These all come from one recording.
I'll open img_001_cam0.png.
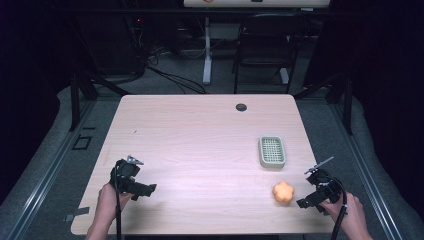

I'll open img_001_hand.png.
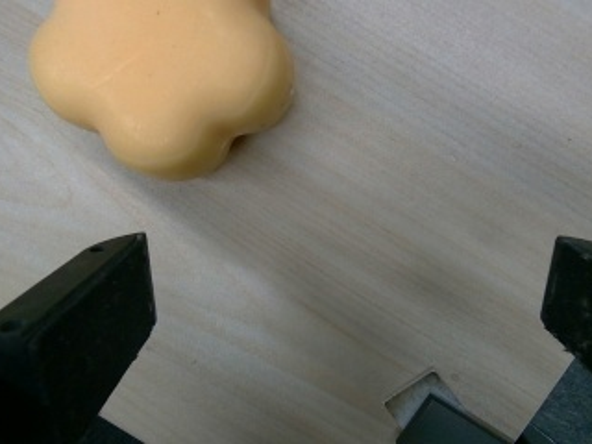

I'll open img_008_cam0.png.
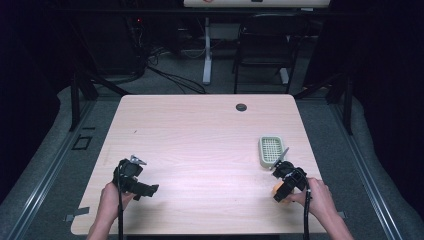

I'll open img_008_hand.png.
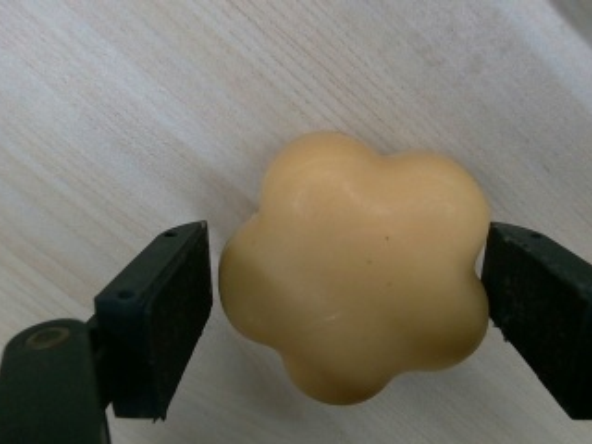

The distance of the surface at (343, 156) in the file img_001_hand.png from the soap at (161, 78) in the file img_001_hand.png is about 0.057 m.
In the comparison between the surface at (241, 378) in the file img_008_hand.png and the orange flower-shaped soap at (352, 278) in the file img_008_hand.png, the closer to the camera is the orange flower-shaped soap at (352, 278) in the file img_008_hand.png.
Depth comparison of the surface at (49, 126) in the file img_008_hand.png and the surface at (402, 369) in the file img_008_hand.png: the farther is the surface at (49, 126) in the file img_008_hand.png.
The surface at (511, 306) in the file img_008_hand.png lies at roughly 0.080 m from the camera.
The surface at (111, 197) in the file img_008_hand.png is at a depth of 0.119 m.
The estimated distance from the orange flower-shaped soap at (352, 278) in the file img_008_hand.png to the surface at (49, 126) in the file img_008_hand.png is 0.095 m.
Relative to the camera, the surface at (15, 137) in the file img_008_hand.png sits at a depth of 0.116 m.
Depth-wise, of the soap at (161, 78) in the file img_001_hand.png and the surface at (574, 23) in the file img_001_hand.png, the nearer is the soap at (161, 78) in the file img_001_hand.png.
